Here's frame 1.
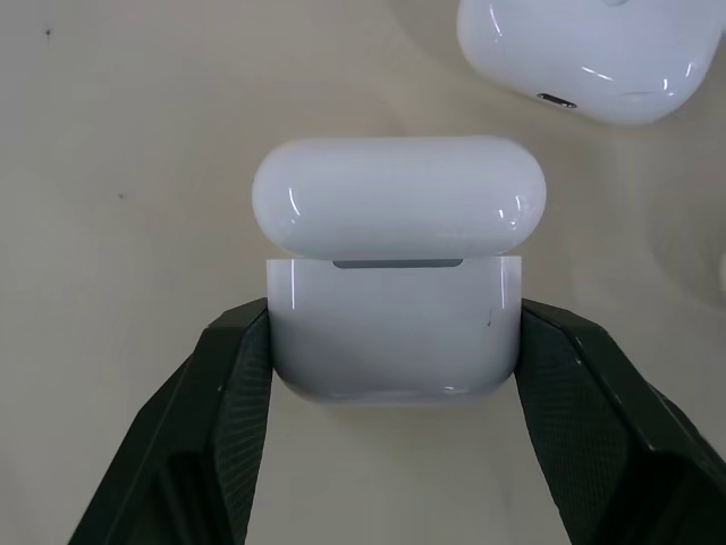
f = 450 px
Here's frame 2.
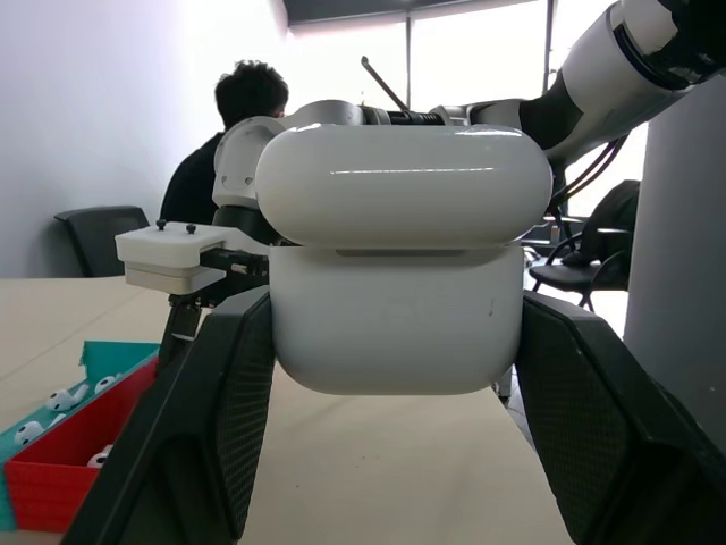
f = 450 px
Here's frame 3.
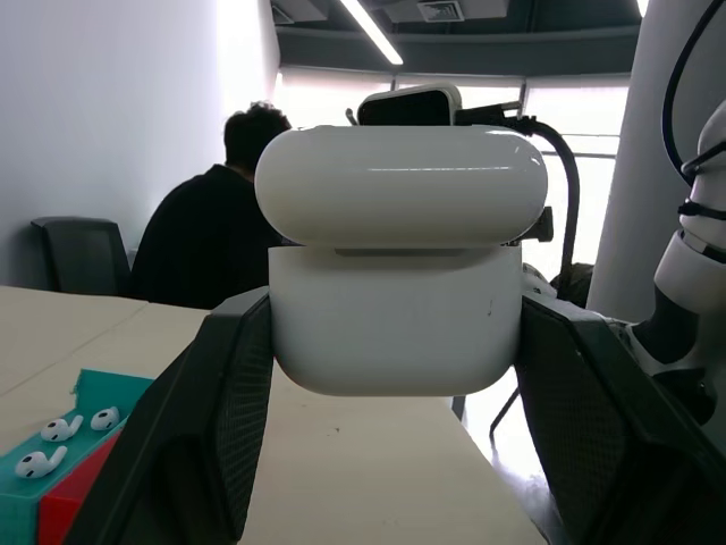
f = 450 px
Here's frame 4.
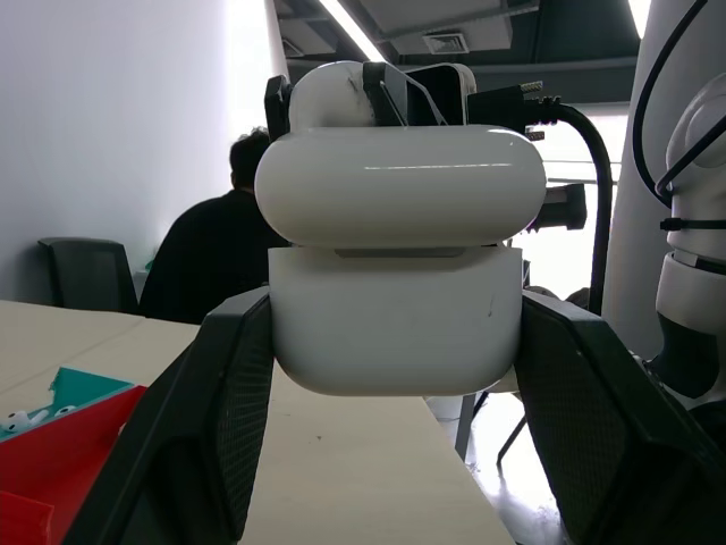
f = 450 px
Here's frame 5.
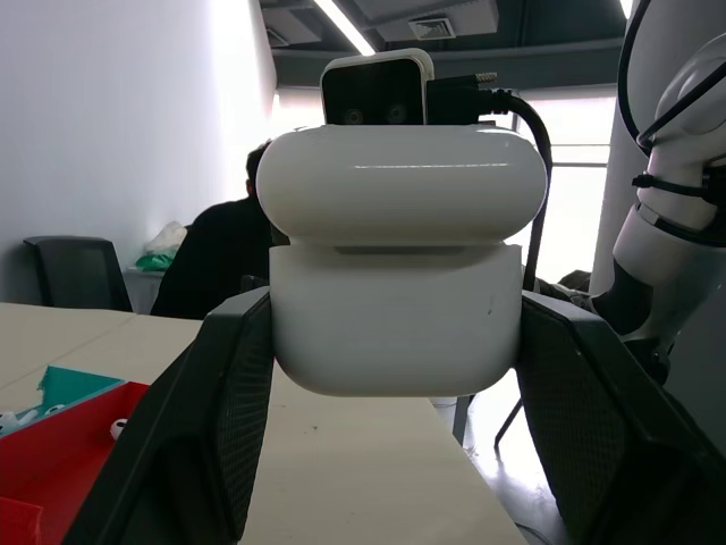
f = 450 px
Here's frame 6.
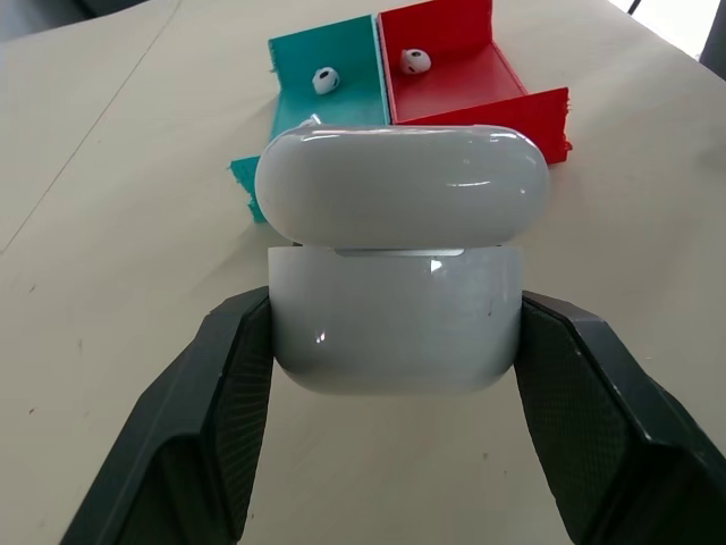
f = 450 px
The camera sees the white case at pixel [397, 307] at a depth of 8.1 cm.
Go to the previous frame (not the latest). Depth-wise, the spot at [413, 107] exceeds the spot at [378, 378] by 8.7 cm.
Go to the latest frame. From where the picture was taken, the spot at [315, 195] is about 7.6 cm away.
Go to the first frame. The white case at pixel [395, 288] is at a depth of 8.2 cm.
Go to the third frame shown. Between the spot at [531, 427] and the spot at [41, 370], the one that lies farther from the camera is the spot at [41, 370].
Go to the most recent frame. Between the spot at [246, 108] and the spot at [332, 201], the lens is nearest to the spot at [332, 201].
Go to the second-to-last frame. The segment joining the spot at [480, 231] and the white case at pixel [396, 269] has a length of 1.7 cm.
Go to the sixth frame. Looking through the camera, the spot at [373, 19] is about 27.1 cm away.
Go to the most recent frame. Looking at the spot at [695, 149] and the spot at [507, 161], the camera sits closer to the spot at [507, 161].
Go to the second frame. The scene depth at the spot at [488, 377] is 8.7 cm.
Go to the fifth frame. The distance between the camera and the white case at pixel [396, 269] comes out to 8.4 cm.
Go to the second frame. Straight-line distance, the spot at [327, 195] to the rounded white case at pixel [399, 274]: 2.1 cm.
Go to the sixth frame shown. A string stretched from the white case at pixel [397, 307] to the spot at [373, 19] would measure 24.9 cm.
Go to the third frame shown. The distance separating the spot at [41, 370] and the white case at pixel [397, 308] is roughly 45.6 cm.
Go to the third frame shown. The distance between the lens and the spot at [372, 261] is 8.5 cm.
